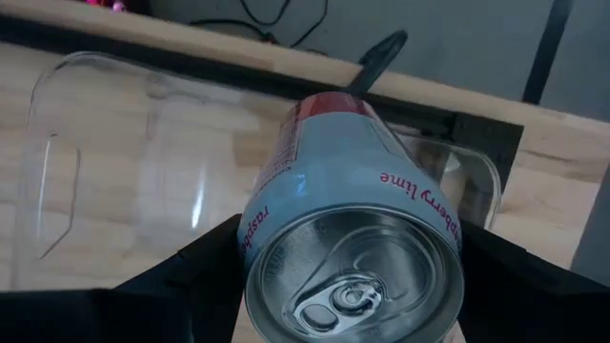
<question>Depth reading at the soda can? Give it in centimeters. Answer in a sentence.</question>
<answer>The photo places the soda can at a depth of 7.6 centimeters.</answer>
